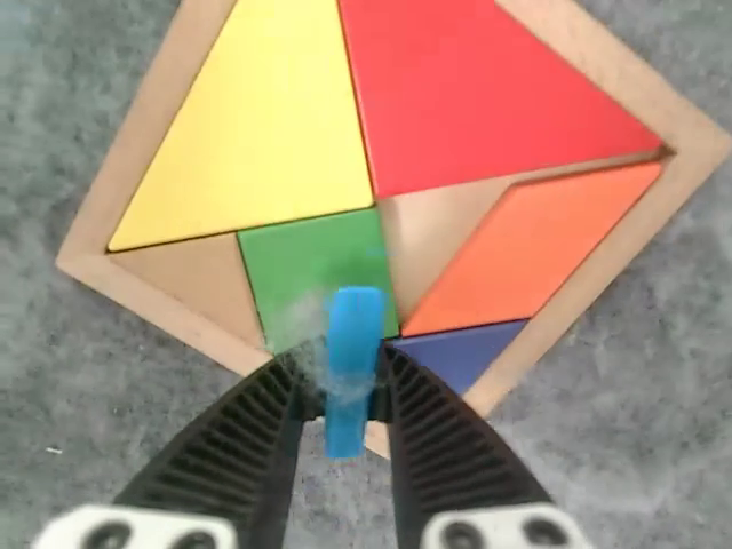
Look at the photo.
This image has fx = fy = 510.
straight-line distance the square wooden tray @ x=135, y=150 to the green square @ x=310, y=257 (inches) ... 1.9
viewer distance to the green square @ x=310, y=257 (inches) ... 5.2
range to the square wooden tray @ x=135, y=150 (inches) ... 4.9
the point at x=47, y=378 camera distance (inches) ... 6.2
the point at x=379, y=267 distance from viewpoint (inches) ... 5.2
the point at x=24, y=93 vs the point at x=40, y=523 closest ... point at x=24, y=93
